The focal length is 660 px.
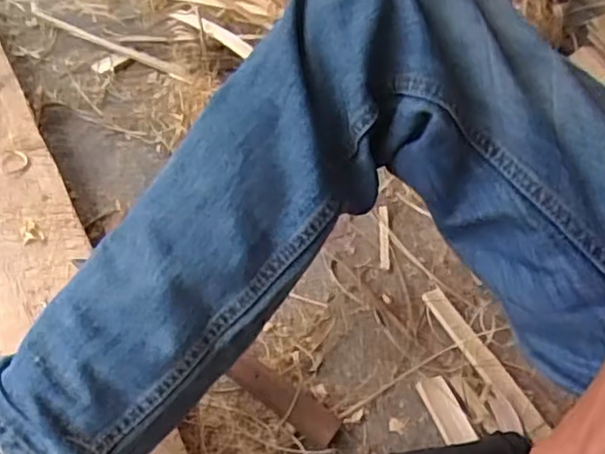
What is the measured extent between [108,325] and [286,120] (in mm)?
183

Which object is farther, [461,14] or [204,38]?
[204,38]

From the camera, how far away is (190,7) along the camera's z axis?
100.1 centimetres

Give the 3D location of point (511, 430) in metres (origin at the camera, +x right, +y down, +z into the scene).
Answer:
(0.197, 0.194, 0.645)

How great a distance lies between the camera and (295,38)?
0.45 metres

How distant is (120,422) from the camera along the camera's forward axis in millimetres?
426

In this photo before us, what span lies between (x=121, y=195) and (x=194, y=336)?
1.396ft

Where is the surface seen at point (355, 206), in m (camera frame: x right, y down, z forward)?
(0.037, -0.014, 0.478)

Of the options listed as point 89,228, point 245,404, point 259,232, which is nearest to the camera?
point 259,232

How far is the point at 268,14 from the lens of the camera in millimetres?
939

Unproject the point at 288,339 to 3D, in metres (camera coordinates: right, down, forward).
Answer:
(-0.015, 0.119, 0.687)

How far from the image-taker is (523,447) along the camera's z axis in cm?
61.8

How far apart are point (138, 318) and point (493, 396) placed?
15.35 inches

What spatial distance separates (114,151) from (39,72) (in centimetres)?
20.6

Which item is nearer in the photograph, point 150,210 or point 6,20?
point 150,210

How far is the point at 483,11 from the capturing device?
1.509ft

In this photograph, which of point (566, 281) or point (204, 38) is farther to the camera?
point (204, 38)

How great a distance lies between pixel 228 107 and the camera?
1.525ft

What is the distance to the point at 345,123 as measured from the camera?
1.532ft

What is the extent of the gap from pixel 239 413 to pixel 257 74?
1.095ft

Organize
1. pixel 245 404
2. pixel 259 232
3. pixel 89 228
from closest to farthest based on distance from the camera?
pixel 259 232 < pixel 245 404 < pixel 89 228

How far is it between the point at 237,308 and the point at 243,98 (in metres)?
0.14

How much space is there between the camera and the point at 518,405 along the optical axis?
0.66m
